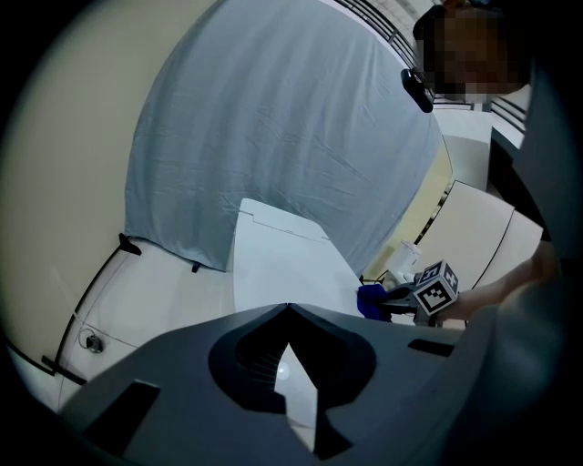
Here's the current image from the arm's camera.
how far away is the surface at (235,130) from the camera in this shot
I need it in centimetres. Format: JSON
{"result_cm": 49.3}
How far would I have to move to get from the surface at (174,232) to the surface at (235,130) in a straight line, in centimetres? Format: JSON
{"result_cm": 60.4}
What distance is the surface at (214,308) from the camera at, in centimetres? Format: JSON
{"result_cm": 59.8}
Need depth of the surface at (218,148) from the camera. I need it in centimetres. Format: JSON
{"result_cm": 50.6}
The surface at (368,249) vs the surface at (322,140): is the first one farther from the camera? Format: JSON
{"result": true}
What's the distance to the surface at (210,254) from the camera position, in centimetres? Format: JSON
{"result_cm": 71.8}
